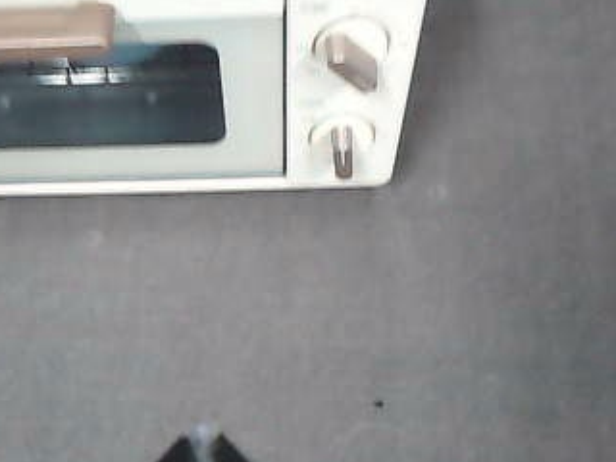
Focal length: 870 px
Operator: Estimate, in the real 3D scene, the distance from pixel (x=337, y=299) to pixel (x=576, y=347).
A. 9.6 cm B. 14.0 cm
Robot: B
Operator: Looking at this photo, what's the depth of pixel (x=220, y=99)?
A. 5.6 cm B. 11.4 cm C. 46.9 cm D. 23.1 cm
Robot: C
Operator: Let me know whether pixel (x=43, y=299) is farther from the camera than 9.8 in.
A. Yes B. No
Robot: A
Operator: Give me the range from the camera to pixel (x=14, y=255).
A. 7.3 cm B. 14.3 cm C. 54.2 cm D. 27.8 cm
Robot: C
